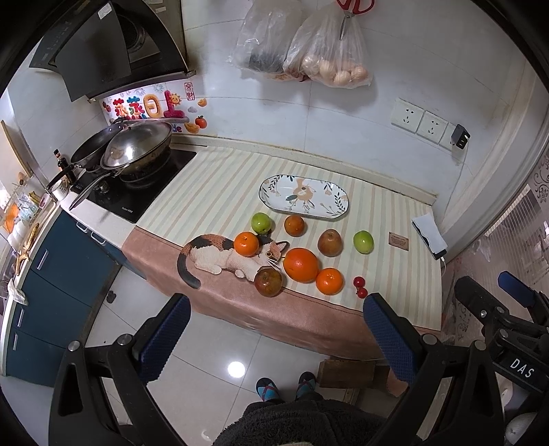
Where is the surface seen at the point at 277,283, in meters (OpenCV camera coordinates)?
(0.003, 0.110, 0.454)

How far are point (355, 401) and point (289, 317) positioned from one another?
2.963 feet

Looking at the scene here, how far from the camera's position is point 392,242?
1.868ft

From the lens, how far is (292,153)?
74.4 centimetres

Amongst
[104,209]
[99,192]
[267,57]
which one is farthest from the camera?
[99,192]

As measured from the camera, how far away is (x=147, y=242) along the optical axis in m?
0.555

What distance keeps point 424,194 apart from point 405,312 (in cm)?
46.6

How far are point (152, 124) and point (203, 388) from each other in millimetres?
1342

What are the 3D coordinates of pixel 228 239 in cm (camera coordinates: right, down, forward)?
(-13.2, 1.8, 56.7)

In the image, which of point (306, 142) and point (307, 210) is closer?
point (307, 210)

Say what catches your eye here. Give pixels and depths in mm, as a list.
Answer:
- empty oval floral plate [303, 196]: 652 mm
- white cloth [430, 236]: 562 mm

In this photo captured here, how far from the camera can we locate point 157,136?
24.31 inches

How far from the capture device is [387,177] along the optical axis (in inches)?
26.55

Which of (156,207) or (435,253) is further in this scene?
(156,207)

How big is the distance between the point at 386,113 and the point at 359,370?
1072 millimetres

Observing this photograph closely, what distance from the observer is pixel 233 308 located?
481 millimetres

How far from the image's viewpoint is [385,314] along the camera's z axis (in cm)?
8.8

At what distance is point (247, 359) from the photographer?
40.55 inches
